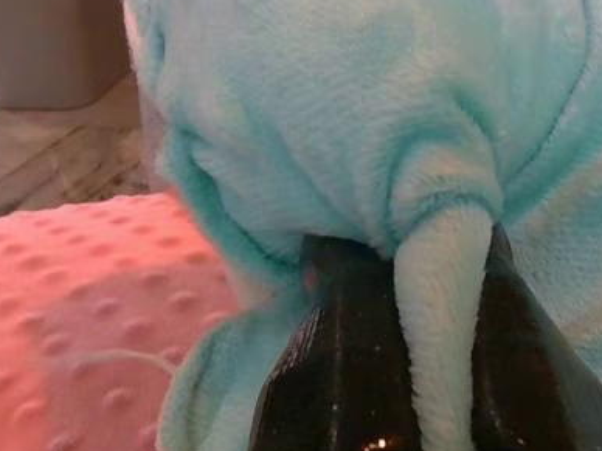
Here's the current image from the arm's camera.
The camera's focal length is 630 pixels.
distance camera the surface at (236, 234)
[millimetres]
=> Somewhere near 102 mm.
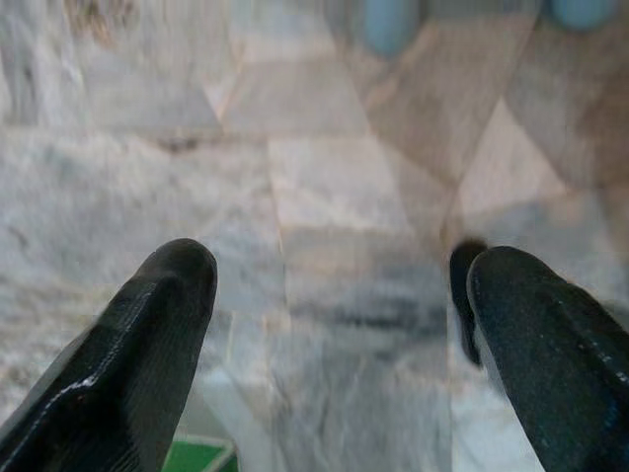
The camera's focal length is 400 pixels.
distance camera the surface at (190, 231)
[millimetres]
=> Somewhere near 749 mm.
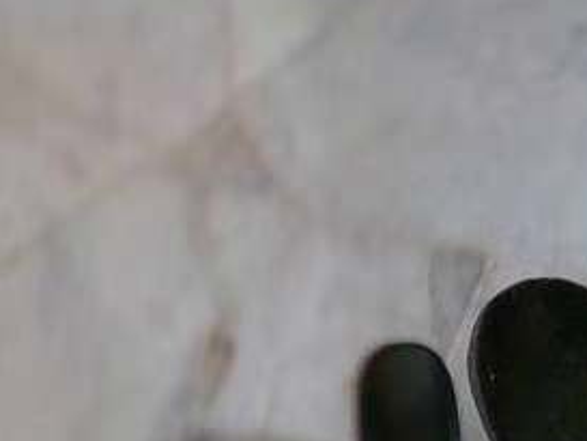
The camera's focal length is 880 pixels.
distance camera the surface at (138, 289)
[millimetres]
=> Somewhere near 680 mm.
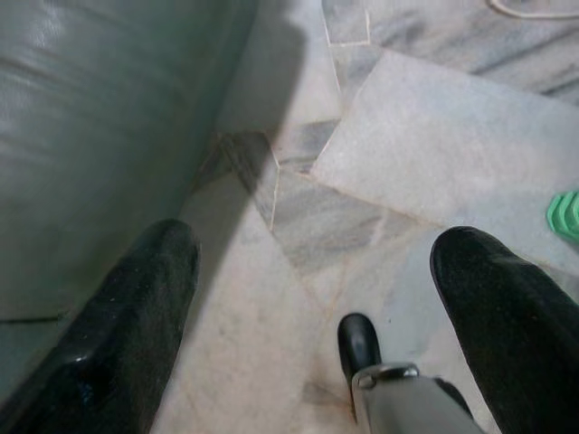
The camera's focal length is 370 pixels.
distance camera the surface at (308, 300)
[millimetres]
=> Somewhere near 683 mm.
